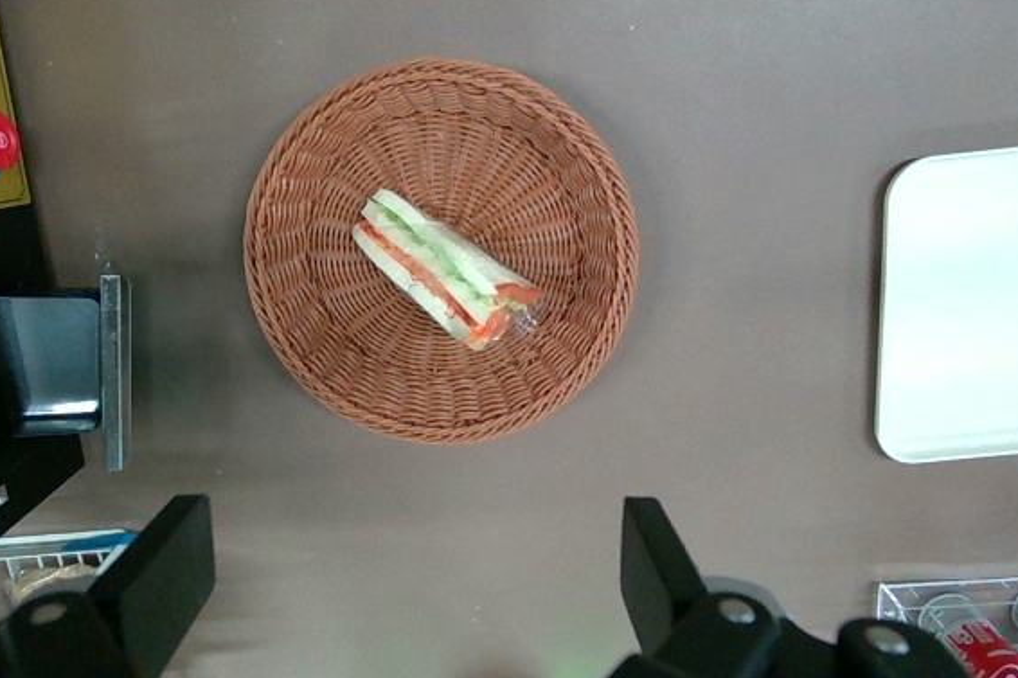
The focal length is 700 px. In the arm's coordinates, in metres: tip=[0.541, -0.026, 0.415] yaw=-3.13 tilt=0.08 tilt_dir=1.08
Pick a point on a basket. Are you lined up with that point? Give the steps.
Basket: at (326, 331)
Spot straight below the gripper: (472, 243)
Gap right in the picture: about -0.122 m
Gap up in the picture: about -0.082 m
Picture right, in the arm's axes = (cos(yaw), sin(yaw)) = (cos(-3.13), sin(-3.13)) = (-1.000, -0.012)
Picture up, in the arm's axes = (-sin(yaw), cos(yaw)) = (0.012, -1.000)
Move = gap right * picture right + gap up * picture up = -0.122 * (-1.000, -0.012) + (-0.082) * (0.012, -1.000) = (0.121, 0.083) m
Goal = tip + move = (0.541, -0.026) + (0.121, 0.083) = (0.662, 0.057) m
Length of the move = sqrt(0.121^2 + 0.083^2) = 0.147 m
Lined up (within 0.02 m)? 0.147 >= 0.02, so no
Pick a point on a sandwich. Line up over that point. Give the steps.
Sandwich: at (443, 268)
Spot straight below the gripper: (472, 243)
Gap right in the picture: about -0.019 m
Gap up in the picture: about -0.013 m
Picture right, in the arm's axes = (cos(yaw), sin(yaw)) = (cos(-3.13), sin(-3.13)) = (-1.000, -0.012)
Picture up, in the arm's axes = (-sin(yaw), cos(yaw)) = (0.012, -1.000)
Move = gap right * picture right + gap up * picture up = -0.019 * (-1.000, -0.012) + (-0.013) * (0.012, -1.000) = (0.019, 0.013) m
Goal = tip + move = (0.541, -0.026) + (0.019, 0.013) = (0.560, -0.013) m
Length of the move = sqrt(0.019^2 + 0.013^2) = 0.023 m
Lined up before moving (within 0.02 m)? 0.023 >= 0.02, so no
